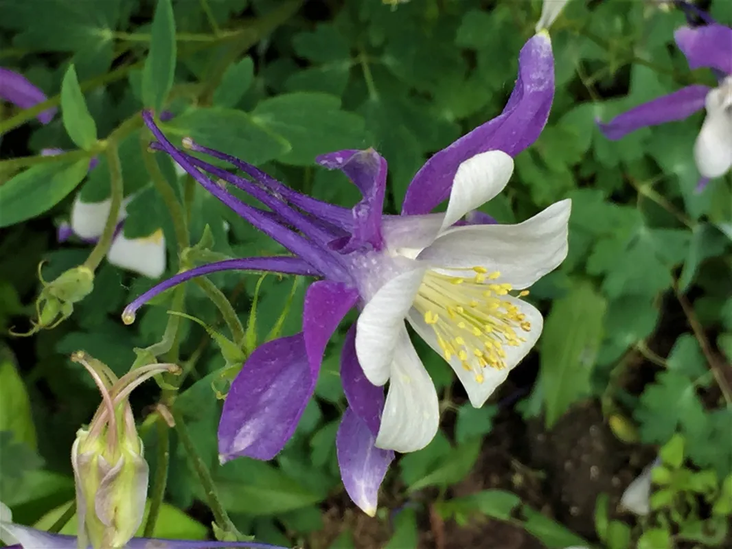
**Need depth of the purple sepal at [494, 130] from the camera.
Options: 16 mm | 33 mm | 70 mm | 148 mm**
148 mm

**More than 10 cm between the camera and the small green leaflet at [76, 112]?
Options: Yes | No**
Yes

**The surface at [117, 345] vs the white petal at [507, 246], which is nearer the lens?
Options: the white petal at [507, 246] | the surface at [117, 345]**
the white petal at [507, 246]

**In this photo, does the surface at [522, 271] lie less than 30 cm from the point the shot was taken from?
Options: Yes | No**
Yes

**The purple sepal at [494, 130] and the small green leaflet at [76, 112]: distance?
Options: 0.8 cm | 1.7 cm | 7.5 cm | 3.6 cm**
7.5 cm

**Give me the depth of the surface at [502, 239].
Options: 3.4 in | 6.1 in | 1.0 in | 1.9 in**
6.1 in

